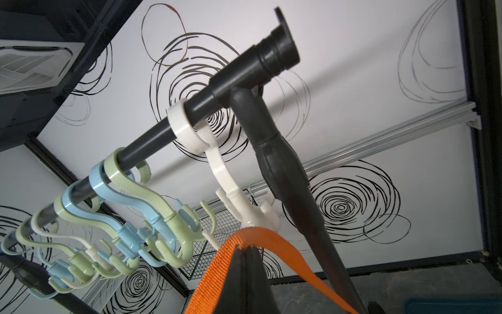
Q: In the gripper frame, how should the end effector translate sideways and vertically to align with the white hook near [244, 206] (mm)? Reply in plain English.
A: It's 2 millimeters to the left and 20 millimeters down in the gripper's frame.
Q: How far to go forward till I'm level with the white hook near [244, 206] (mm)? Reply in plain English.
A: That'd be 60 millimeters.
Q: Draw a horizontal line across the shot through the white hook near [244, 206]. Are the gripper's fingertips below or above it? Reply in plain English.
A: The gripper's fingertips appear below the white hook near [244, 206] in the shot.
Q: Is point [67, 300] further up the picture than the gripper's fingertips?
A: No.
